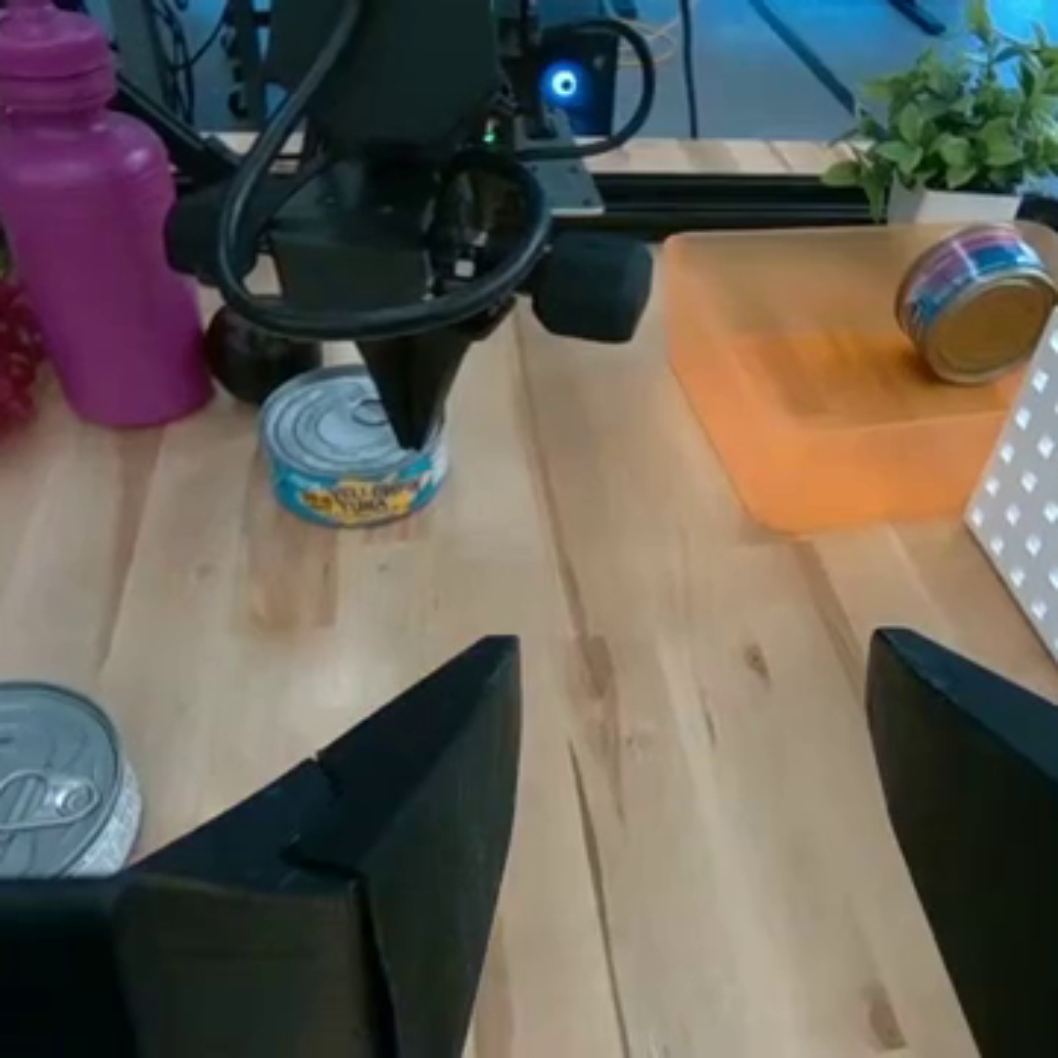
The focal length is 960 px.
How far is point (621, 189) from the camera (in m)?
0.688
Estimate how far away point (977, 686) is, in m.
0.088
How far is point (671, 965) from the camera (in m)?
0.306
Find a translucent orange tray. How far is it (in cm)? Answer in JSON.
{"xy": [853, 442], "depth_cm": 42.5}
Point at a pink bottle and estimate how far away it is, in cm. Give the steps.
Position in the image: (77, 171)
Edges: (8, 239), (171, 182)
Size in the image = √((171 − 8)² + (239 − 182)²) = 173 px
Real size ≈ 7.2 cm
Distance = focal length × real size ÷ size in the image = 960 × 7.2 ÷ 173 = 40.0 cm
